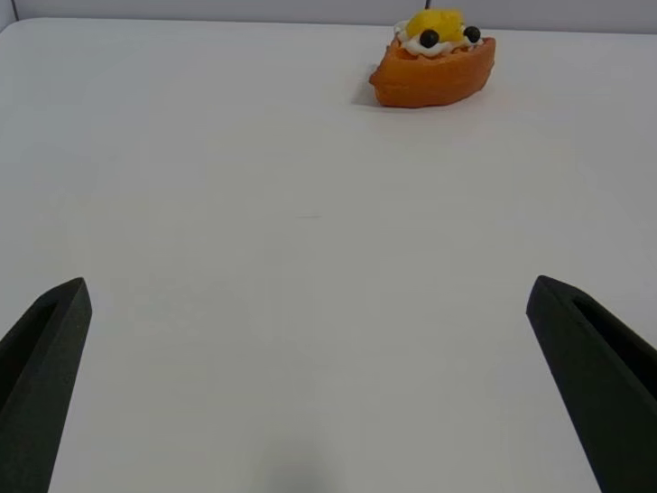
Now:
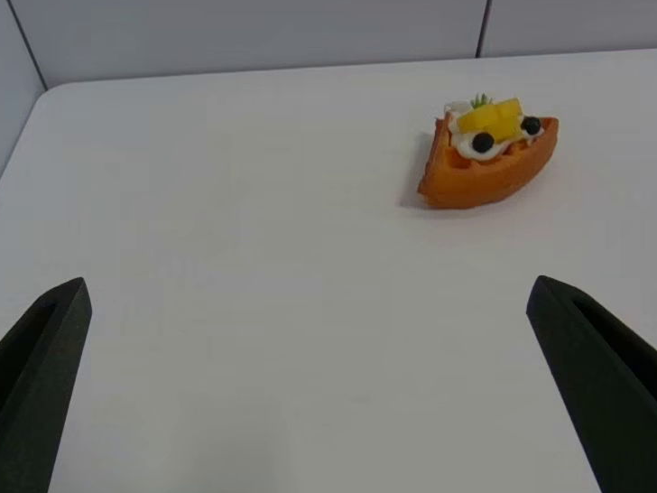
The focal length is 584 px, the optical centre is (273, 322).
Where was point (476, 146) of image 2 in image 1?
[423, 42]
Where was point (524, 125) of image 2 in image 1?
[466, 32]
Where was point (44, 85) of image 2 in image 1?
[16, 15]
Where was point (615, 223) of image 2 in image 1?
[548, 124]
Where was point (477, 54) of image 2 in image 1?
hidden
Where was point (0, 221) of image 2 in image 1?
out of view
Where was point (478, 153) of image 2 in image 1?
[425, 47]
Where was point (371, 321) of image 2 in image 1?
[323, 171]
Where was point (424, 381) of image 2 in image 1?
[373, 209]
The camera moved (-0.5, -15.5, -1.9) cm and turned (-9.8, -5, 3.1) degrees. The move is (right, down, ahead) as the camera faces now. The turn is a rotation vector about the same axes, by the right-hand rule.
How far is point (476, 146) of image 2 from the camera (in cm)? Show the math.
Match in image 1: (423, 42)
Lens distortion: small
With the camera's turn undone = (423, 42) rotated by (9.8, 5, -3.1) degrees = (478, -114)
Disparity in y = -114 - 146 = -260 px
Pixels from centre = -114 - 322 = -436 px
Depth = (focal length * move down - pixels from centre * move ahead) / disparity = (584 * (-15.5) - (-436) * (-1.9)) / (-260) = (-9052 - 828.4) / (-260) = -9880.4 / (-260) = 38.0 cm
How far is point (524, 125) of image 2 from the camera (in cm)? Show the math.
Match in image 1: (466, 32)
Lens distortion: small
With the camera's turn undone = (466, 32) rotated by (9.8, 5, -3.1) degrees = (529, -133)
Disparity in y = -133 - 125 = -258 px
Pixels from centre = -133 - 322 = -455 px
Depth = (focal length * move down - pixels from centre * move ahead) / disparity = (584 * (-15.5) - (-455) * (-1.9)) / (-258) = (-9052 - 864.5) / (-258) = -9916.5 / (-258) = 38.4 cm
